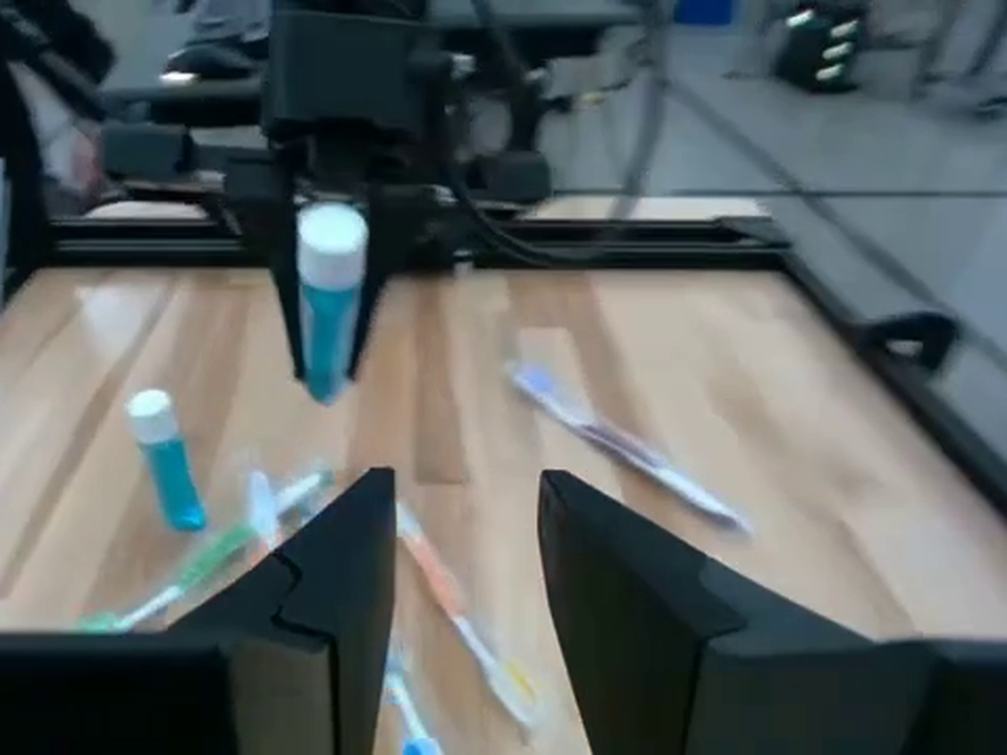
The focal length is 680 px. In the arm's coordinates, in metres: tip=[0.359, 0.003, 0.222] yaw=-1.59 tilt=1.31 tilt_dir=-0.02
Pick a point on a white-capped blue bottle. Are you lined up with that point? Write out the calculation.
White-capped blue bottle: pixel (330, 223)
Spot straight below the gripper: below the picture
Error right in the picture ≈ -0.037 m
Error up in the picture ≈ 0.140 m
Picture right, in the arm's axes = (cos(yaw), sin(yaw)) = (cos(-1.59), sin(-1.59)) = (-0.019, -1.000)
Picture up, in the arm's axes = (-sin(yaw), cos(yaw)) = (1.000, -0.019)
Move = error right × picture right + error up × picture up = -0.037 × (-0.019, -1.000) + 0.140 × (1.000, -0.019) = (0.141, 0.034) m
Goal = tip + move = (0.359, 0.003) + (0.141, 0.034) = (0.500, 0.037) m
Length of the move = √(0.141² + 0.034²) = 0.145 m
Lined up (within 0.02 m)? 0.145 ≥ 0.02, so no
